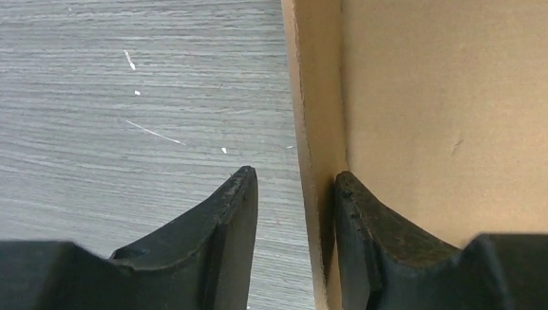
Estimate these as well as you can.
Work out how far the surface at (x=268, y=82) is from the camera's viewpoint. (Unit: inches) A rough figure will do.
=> 8 in
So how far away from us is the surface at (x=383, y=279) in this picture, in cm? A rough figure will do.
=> 6 cm
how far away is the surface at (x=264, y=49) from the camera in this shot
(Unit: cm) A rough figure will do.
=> 19 cm
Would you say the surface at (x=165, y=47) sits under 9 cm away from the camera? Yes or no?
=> no
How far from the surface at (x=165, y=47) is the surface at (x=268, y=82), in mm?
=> 55 mm
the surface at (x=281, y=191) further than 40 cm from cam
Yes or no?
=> no
